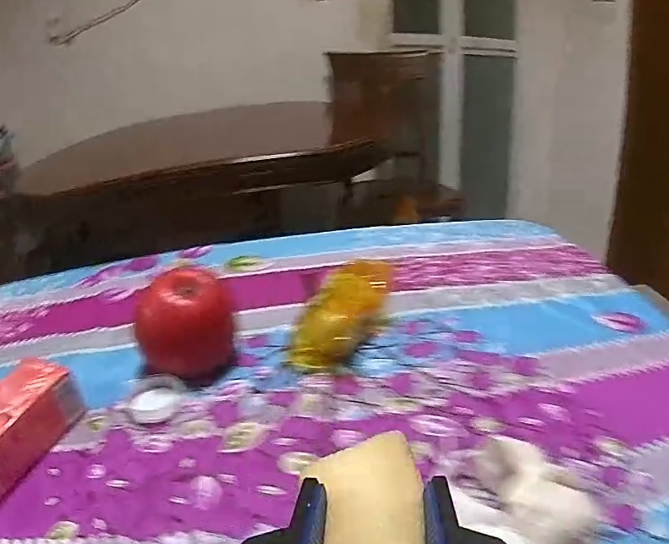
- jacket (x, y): Not found.
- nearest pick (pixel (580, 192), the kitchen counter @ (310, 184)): Not found.
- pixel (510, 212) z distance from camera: 250 cm.
